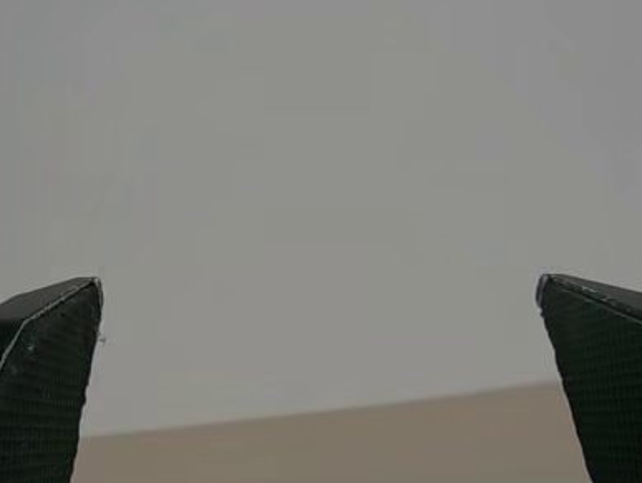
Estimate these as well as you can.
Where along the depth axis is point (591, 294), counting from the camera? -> 9.2 centimeters
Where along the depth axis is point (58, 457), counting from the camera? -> 8.3 centimeters
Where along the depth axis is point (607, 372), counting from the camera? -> 8.7 centimeters
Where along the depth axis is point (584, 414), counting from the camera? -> 9.5 centimeters
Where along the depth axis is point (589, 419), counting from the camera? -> 9.3 centimeters
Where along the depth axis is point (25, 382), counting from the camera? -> 7.0 centimeters
